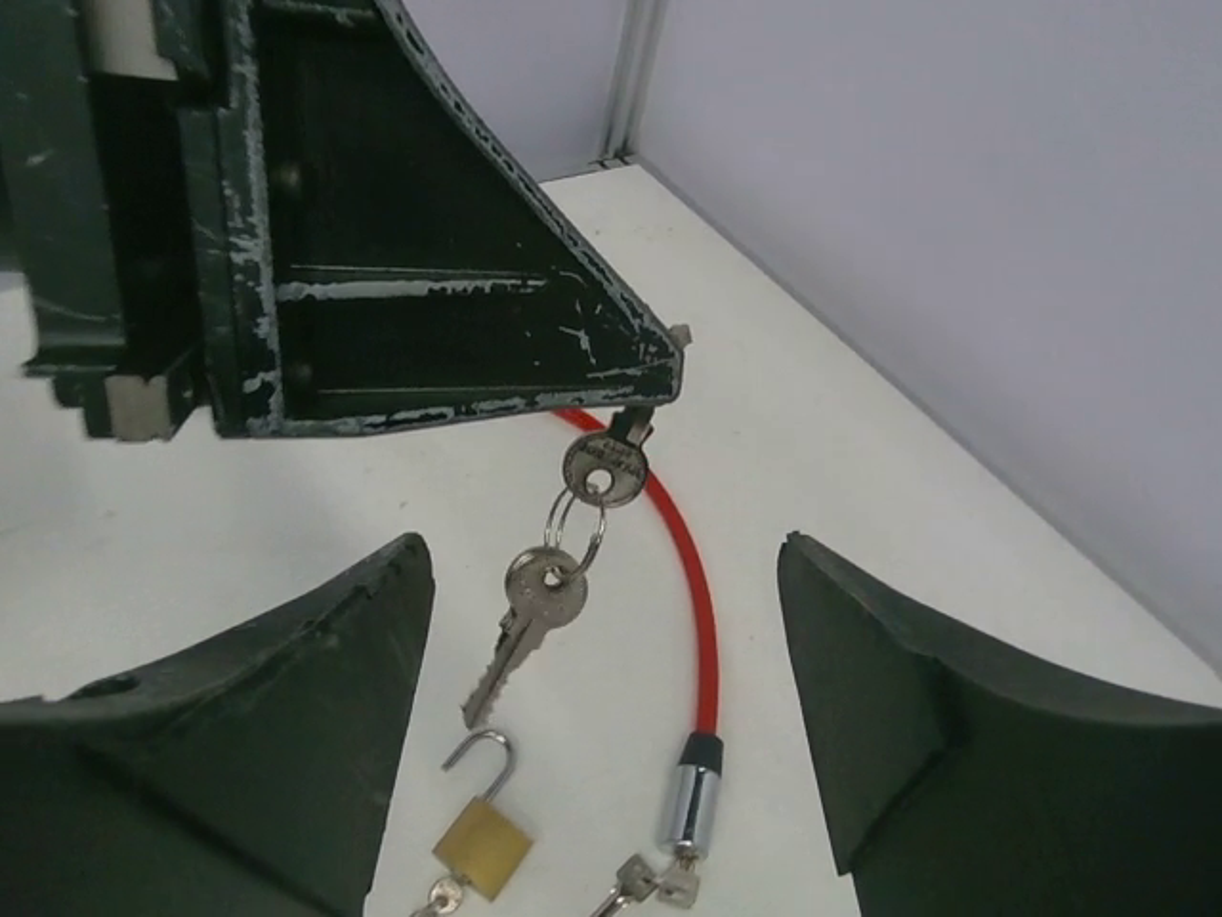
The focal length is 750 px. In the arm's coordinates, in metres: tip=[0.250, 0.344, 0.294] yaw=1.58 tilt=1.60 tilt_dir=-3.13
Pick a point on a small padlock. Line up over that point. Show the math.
Small padlock: pixel (482, 849)
Where the gripper would land: (490, 868)
Gap right in the picture ≈ -0.005 m
Gap up in the picture ≈ 0.008 m
Picture right, in the arm's axes = (cos(yaw), sin(yaw)) = (cos(1.58), sin(1.58)) = (-0.009, 1.000)
Picture up, in the arm's axes = (-sin(yaw), cos(yaw)) = (-1.000, -0.009)
Move = gap right × picture right + gap up × picture up = -0.005 × (-0.009, 1.000) + 0.008 × (-1.000, -0.009) = (-0.008, -0.005) m
Target = tip + move = (0.250, 0.344) + (-0.008, -0.005) = (0.242, 0.339) m
Distance to move = √((-0.008)² + (-0.005)²) = 0.009 m
Already lined up (within 0.02 m)? 0.009 < 0.02, so yes
